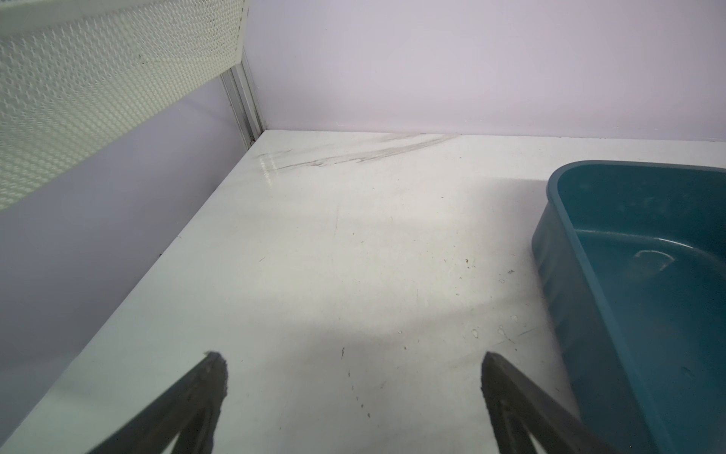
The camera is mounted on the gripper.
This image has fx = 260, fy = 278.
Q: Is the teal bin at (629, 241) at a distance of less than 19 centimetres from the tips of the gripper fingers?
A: No
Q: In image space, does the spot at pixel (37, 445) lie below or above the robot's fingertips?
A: Below
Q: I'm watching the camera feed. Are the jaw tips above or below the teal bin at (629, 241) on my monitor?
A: Below
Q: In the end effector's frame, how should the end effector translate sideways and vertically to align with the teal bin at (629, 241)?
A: Right by 23.7 centimetres and down by 2.4 centimetres
